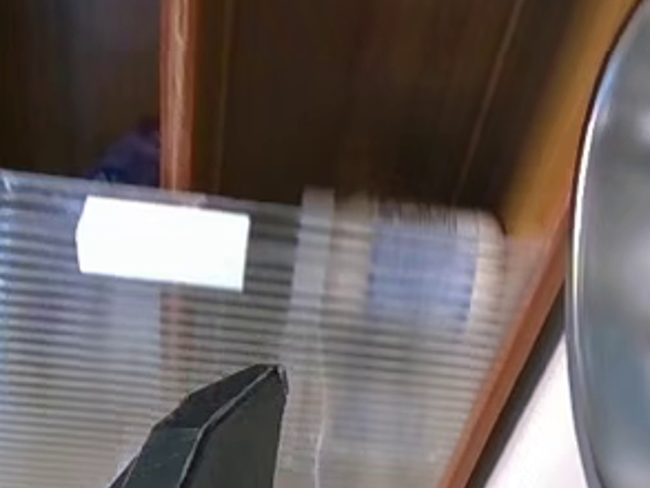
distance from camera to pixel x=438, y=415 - 44 centimeters
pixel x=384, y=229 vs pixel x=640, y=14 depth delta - 14 centimeters
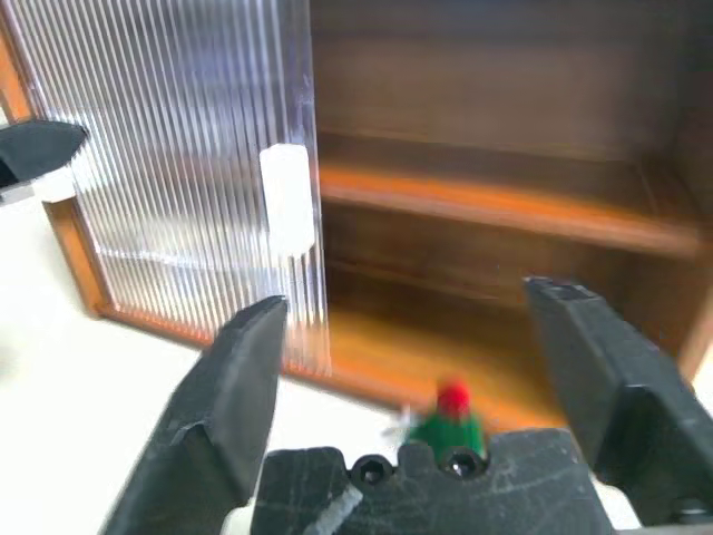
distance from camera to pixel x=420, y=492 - 6 centimeters
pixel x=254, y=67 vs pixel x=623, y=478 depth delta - 26 centimeters
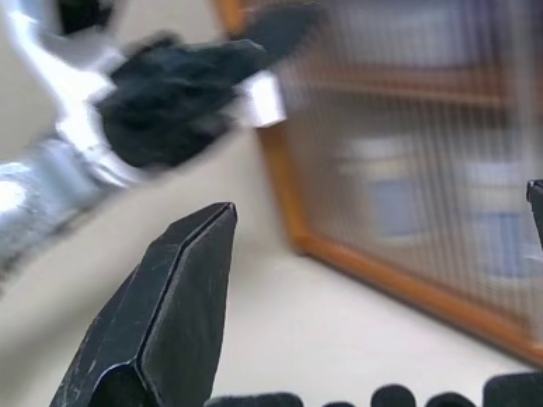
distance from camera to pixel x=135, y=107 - 28 centimeters
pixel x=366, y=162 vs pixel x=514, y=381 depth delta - 34 centimeters
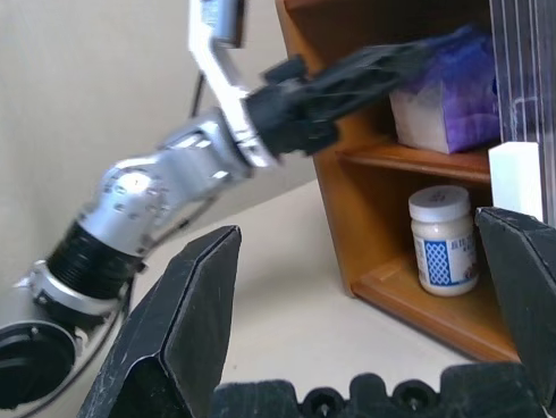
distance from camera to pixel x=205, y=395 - 8 centimeters
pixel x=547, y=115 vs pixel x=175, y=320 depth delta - 17 centimeters
